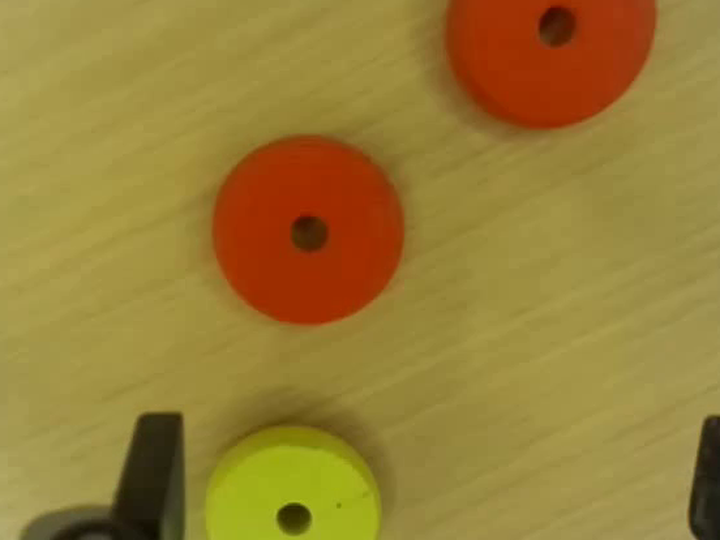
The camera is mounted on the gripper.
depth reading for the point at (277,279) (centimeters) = 18.3
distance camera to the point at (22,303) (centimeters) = 19.0
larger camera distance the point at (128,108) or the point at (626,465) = point at (626,465)
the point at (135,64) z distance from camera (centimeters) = 18.2
